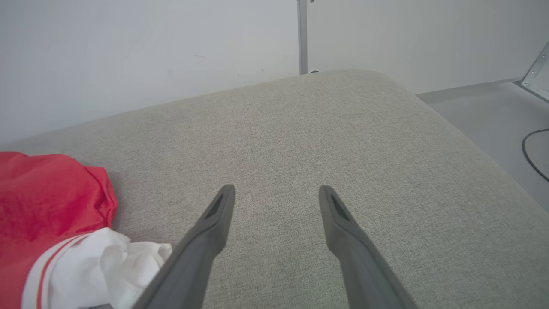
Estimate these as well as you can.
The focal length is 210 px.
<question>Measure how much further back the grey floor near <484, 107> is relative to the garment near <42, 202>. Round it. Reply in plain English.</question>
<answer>Seen from the camera, the grey floor near <484, 107> lies further off than the garment near <42, 202> by about 58 cm.</answer>
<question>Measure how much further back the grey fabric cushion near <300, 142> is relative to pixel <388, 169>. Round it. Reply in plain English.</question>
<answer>Seen from the camera, the grey fabric cushion near <300, 142> lies further off than pixel <388, 169> by about 4 cm.</answer>
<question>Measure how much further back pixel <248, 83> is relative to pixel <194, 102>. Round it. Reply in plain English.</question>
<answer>Seen from the camera, pixel <248, 83> lies further off than pixel <194, 102> by about 20 cm.</answer>
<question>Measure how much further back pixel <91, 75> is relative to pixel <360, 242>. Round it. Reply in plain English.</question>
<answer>Seen from the camera, pixel <91, 75> lies further off than pixel <360, 242> by about 40 cm.</answer>
